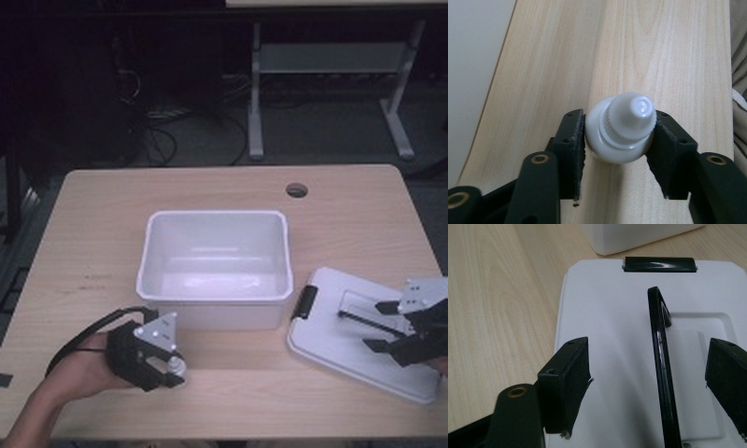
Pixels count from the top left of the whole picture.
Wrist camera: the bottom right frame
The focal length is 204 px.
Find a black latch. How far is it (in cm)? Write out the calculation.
Location: (659, 263)
Edge pixels: (624, 264), (695, 264)
Size in pixels = 695 - 624 = 71 px
Physical size ~ 6.7 cm
Depth = focal length * physical size / size in pixels = 204 * 6.7 / 71 = 19.3 cm
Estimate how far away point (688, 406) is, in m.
0.143
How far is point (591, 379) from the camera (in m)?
0.142
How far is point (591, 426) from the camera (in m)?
0.133
